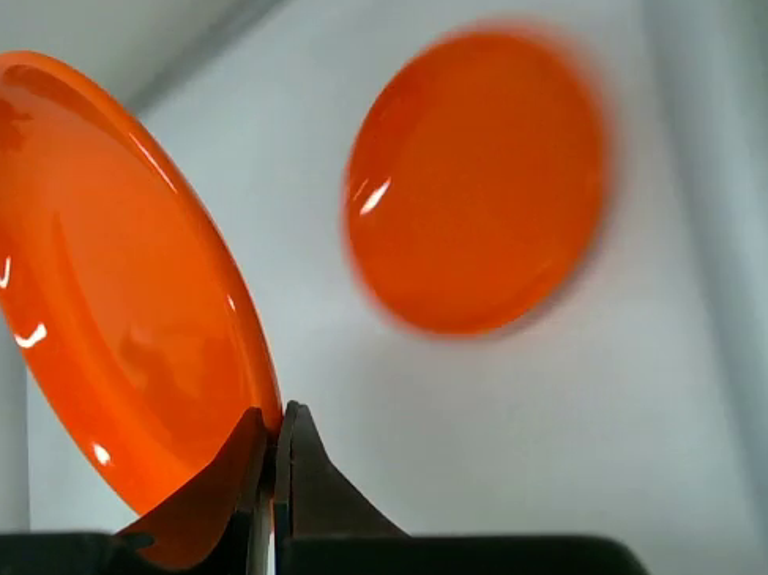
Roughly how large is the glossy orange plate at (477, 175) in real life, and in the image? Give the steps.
Physical size ≈ 14.9 cm
Opposite edges: (475, 32), (475, 333)
Size in the image = 333 - 32 = 301 px
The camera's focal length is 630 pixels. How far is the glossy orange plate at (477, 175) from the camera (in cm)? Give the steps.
Distance = focal length × physical size / size in the image = 630 × 14.9 / 301 = 31.2 cm
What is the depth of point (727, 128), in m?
0.23
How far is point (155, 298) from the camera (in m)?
0.19
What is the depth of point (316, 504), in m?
0.09
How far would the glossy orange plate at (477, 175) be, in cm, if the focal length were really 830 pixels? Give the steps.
Distance = focal length × physical size / size in the image = 830 × 14.9 / 301 = 41.1 cm
